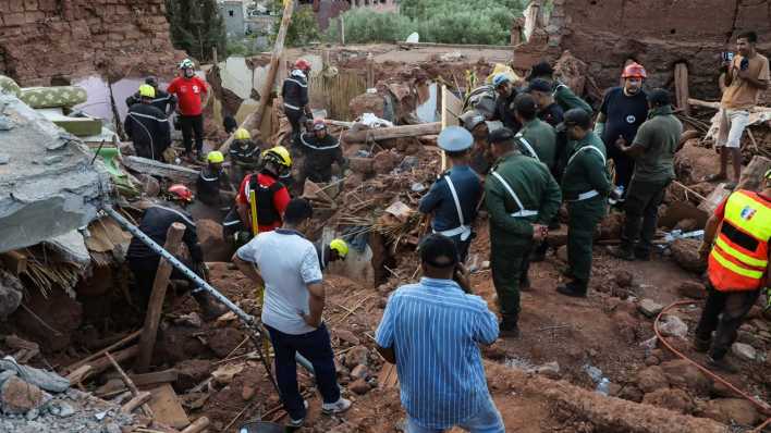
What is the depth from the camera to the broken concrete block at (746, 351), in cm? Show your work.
Opposite edges: (732, 347), (758, 354)
Actual size across the view ≈ 21.6 cm
Apparent size = sqrt((758 - 732)^2 + (354 - 347)^2) = 27 px
Focal length ≈ 600 px
Distance from the camera = focal length * actual size / apparent size = 600 * 21.6 / 27 = 480.0 cm
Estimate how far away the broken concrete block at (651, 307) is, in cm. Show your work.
Opposite edges: (637, 302), (659, 313)
Actual size across the view ≈ 22.0 cm
Apparent size = sqrt((659 - 637)^2 + (313 - 302)^2) = 25 px
Distance from the camera = focal length * actual size / apparent size = 600 * 22.0 / 25 = 528.0 cm
